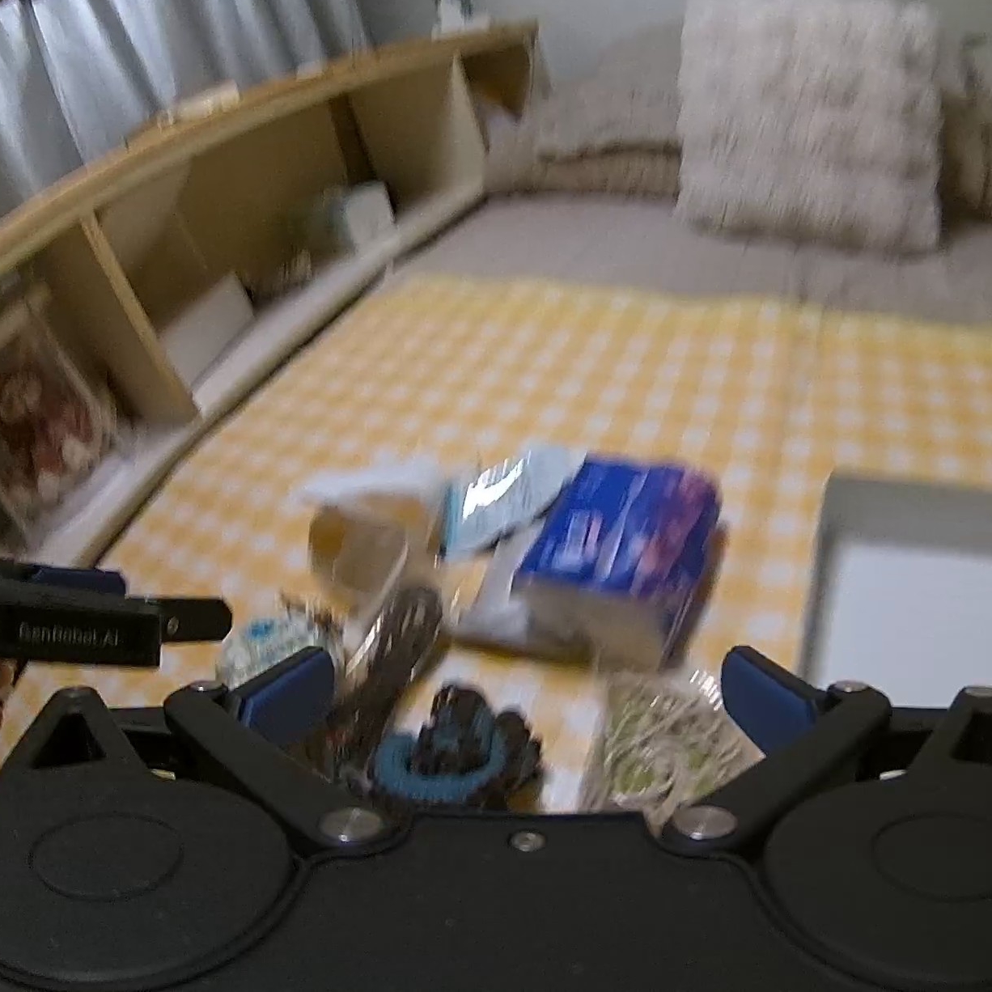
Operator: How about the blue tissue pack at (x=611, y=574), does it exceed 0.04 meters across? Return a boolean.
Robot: True
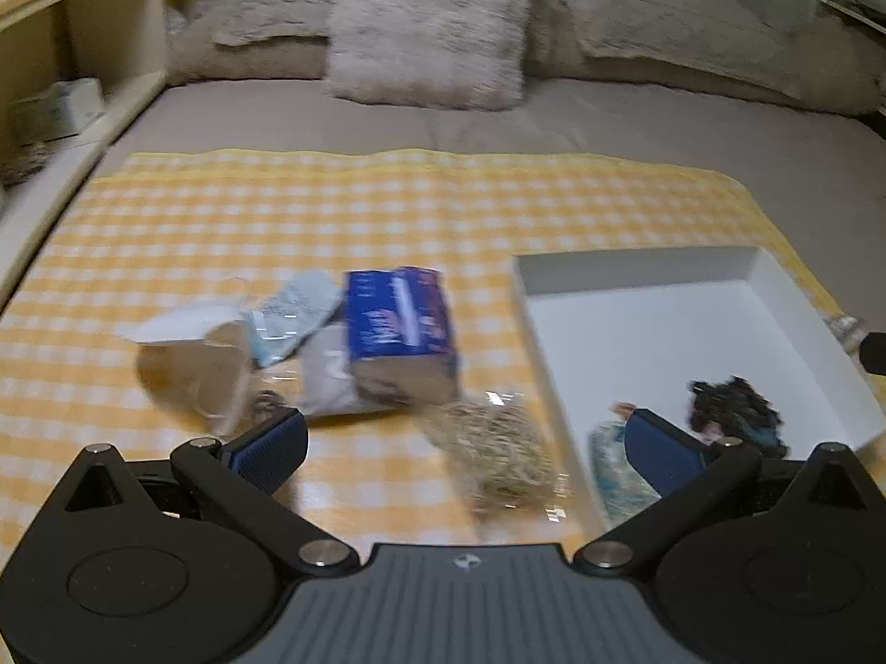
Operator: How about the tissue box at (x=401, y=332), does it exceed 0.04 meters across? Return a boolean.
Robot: True
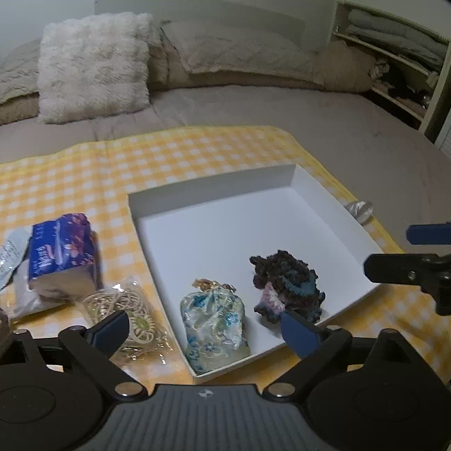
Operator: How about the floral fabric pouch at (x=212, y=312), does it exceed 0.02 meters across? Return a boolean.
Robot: True
